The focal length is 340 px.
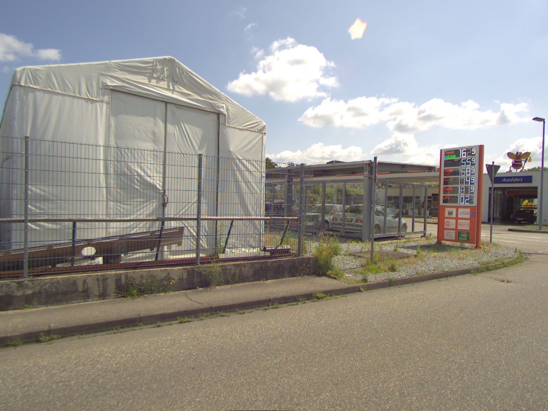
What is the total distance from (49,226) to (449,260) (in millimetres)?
9249

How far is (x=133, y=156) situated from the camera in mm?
6114

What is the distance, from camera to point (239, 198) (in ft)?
25.3

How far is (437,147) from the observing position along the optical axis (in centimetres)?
1340

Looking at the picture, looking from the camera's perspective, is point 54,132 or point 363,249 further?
point 363,249

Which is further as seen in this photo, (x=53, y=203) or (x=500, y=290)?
(x=500, y=290)

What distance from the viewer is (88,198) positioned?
5.51 meters

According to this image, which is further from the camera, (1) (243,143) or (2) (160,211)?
(1) (243,143)

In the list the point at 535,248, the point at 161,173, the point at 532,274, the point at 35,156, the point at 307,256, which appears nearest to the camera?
the point at 35,156

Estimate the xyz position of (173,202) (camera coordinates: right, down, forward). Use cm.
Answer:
(-202, -5, 665)

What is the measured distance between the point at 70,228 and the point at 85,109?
1.91m

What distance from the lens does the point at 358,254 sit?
29.0ft

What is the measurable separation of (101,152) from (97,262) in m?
1.79

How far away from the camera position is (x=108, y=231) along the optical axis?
5.85 metres

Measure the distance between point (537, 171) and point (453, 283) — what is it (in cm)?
2269

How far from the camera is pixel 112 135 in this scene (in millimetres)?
5834

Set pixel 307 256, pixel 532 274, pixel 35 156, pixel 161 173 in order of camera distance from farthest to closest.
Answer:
pixel 532 274
pixel 307 256
pixel 161 173
pixel 35 156

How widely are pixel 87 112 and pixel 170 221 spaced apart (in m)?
2.34

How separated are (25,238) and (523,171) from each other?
3631 centimetres

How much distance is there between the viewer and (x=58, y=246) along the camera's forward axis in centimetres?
503

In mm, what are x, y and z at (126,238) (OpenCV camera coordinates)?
(-2464, 530, 5507)

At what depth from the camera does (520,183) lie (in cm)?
3066

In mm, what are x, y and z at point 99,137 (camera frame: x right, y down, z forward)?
(-2984, -1116, 5647)
